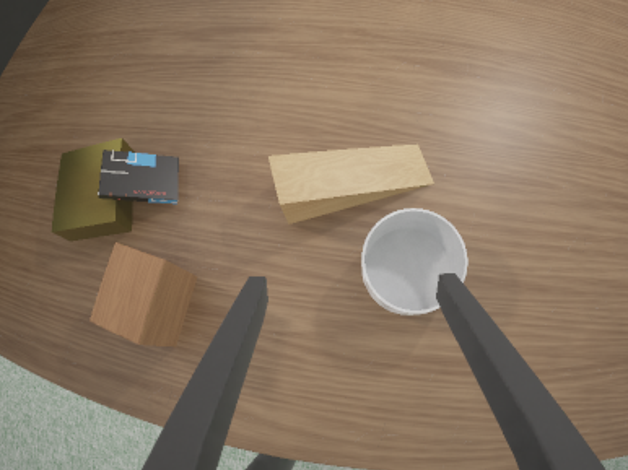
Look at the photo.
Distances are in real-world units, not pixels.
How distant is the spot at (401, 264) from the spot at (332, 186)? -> 10 centimeters.
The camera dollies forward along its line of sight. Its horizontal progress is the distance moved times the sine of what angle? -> 17°.
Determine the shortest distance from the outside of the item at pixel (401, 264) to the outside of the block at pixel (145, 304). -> 16 centimeters.
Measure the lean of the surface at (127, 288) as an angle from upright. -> 90°.
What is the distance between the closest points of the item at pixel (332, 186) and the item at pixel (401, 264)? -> 3 centimeters.
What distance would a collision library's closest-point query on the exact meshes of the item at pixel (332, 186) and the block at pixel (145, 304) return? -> 11 centimeters.
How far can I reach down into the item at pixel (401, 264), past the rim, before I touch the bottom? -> 4 centimeters.
